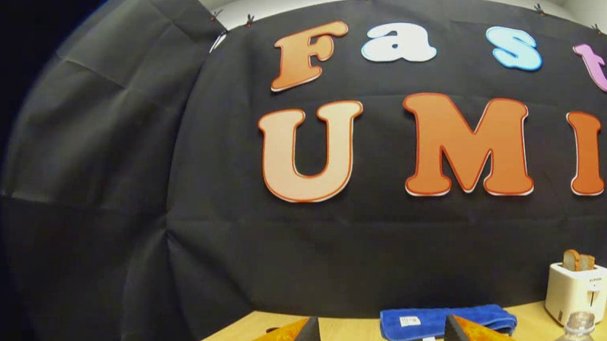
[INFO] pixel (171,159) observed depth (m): 0.802
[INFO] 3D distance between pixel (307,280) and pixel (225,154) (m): 0.520
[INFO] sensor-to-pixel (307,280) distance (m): 0.674
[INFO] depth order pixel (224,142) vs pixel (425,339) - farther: pixel (224,142)
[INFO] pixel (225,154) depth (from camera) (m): 0.827
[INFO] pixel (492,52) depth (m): 0.600
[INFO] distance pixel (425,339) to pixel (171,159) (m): 0.967
